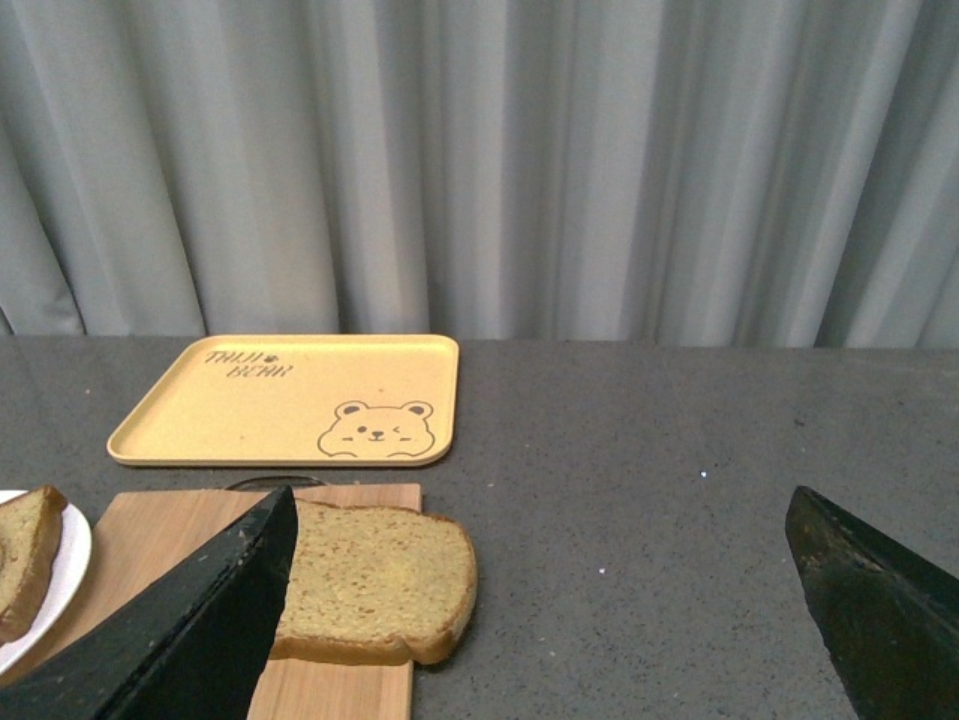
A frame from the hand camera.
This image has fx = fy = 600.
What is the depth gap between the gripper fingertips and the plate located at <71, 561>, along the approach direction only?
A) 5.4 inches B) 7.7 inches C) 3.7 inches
B
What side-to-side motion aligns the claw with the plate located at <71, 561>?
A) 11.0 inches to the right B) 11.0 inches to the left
B
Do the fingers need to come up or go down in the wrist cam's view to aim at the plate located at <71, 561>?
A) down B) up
A
